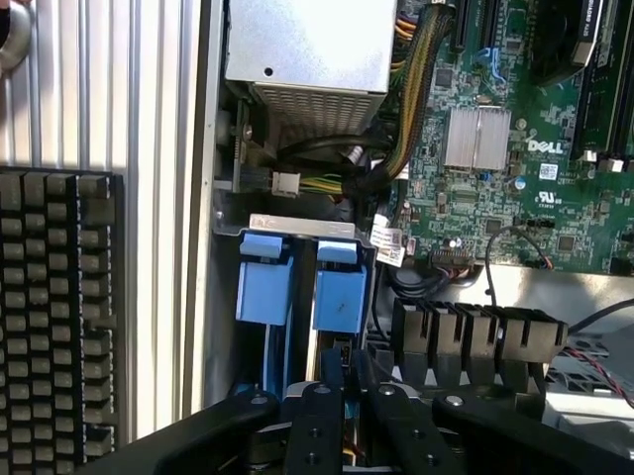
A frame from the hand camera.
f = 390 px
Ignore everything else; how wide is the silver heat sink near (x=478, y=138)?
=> I'd put it at 4.5 cm.
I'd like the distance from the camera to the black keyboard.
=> It's roughly 30.9 cm from the lens.
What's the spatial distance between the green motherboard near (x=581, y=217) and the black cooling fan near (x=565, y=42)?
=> Around 13.5 cm, point to point.
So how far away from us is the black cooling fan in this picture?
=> About 22.9 cm from the camera.
